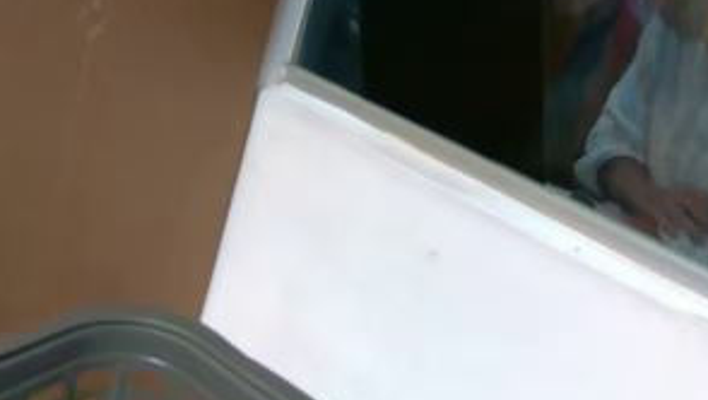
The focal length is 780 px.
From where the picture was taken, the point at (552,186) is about 27.8 inches away.
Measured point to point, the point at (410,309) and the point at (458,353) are 2.4 inches apart.
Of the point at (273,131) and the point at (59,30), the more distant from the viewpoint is the point at (273,131).
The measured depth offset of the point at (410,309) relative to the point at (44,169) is 4.9 inches.
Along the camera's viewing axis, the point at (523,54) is 27.6 inches out.
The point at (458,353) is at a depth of 28.9 inches.
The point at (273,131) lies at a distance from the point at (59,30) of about 11.1 inches.
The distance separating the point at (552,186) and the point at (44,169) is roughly 17.2 inches.
